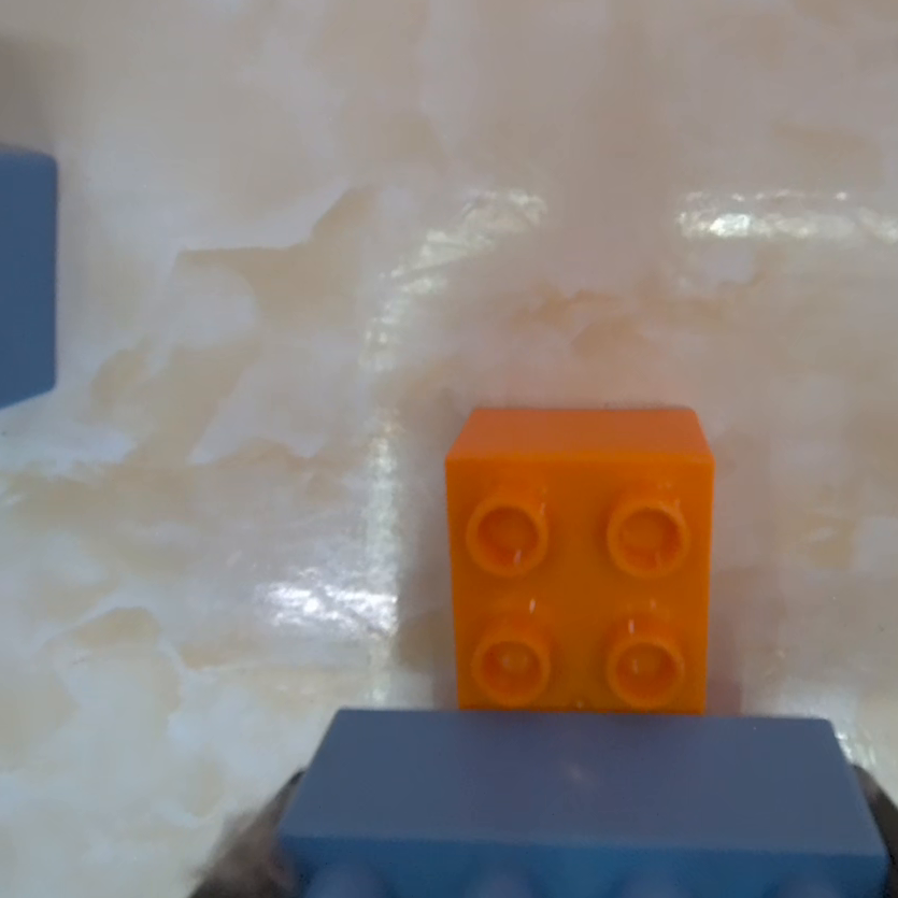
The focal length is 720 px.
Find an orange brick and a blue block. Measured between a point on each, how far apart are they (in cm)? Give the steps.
Orange brick: pixel (581, 494), depth ≈ 7.9 cm
Blue block: pixel (588, 893), depth ≈ 7.4 cm
Gap across the image ≈ 3.8 cm
Depth gap = 7.9 − 7.4 = 0.5 cm
Total distance = √(gap across the image² + depth gap²) = √(3.8² + 0.5²) = 3.8 cm
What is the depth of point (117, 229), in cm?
9.1
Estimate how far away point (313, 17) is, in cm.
8.4
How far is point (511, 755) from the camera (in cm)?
8.2
